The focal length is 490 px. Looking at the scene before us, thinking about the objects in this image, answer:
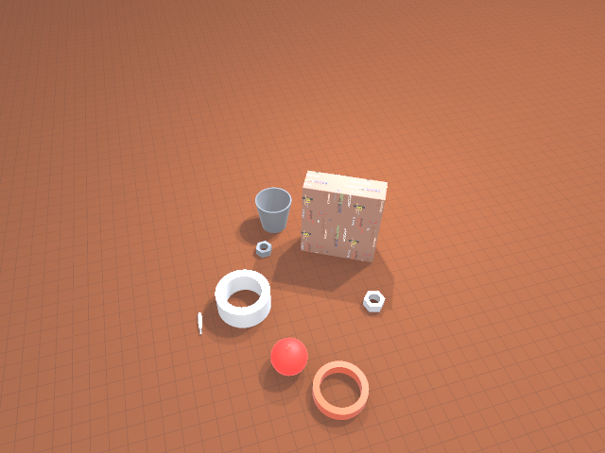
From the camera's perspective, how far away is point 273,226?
1.126 meters

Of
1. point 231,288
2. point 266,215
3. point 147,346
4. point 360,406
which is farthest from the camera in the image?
point 266,215

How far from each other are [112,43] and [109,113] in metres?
0.444

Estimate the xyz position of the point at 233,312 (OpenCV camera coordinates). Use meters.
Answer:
(-0.135, 0.168, 0.941)

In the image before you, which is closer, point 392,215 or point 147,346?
point 147,346

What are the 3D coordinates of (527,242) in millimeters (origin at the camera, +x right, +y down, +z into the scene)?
(532, 37, 1146)

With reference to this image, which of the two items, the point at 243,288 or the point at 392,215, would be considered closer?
the point at 243,288

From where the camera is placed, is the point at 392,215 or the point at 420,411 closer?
the point at 420,411

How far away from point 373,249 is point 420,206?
235 mm

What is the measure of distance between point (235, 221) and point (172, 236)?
152 millimetres

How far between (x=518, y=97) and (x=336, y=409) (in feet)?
3.978

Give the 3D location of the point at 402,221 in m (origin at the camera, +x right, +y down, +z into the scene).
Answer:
(0.243, -0.013, 1.183)

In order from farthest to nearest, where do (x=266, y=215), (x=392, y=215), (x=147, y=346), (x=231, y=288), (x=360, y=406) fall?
(x=392, y=215) > (x=266, y=215) > (x=231, y=288) > (x=147, y=346) > (x=360, y=406)

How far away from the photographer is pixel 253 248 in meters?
1.114

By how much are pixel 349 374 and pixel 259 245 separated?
1.160 feet

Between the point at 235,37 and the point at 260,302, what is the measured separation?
121.2 centimetres

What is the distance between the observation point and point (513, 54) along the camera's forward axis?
5.776 ft

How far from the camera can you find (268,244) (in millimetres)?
1101

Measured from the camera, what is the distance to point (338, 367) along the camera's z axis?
897 mm

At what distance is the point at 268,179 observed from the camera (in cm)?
127.4

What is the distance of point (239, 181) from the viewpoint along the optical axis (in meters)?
1.267

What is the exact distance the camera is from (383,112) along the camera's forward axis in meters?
1.493

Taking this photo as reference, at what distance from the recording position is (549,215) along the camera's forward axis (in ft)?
3.959
